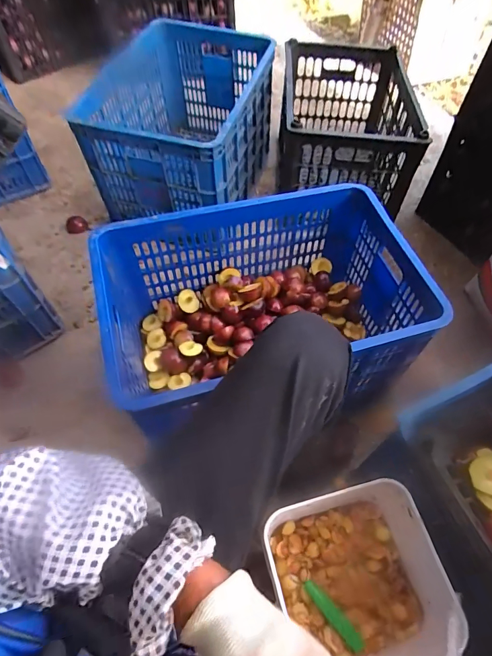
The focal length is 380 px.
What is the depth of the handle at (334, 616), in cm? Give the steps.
Edge pixels: (305, 580), (363, 651)
Real size ≈ 13.2 cm
Size in pixels = √((363 − 305)² + (651 − 580)²) = 92 px
Distance from the camera = focal length × real size ÷ size in pixels = 380 × 13.2 ÷ 92 = 54.5 cm
